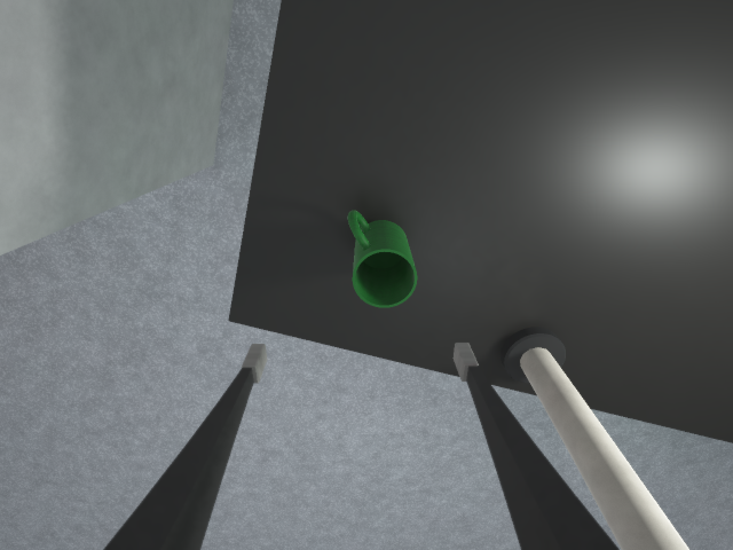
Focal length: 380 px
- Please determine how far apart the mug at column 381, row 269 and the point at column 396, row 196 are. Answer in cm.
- About 9.9 cm apart.
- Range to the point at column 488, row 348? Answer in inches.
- Looks like 22.5 in.
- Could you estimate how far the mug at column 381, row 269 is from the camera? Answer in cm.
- Depth: 51.0 cm.
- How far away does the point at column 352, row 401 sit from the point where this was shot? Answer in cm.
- The point at column 352, row 401 sits about 177.4 cm away.
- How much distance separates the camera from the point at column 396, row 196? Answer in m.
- Close to 0.476 m.
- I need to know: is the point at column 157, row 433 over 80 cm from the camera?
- Yes.
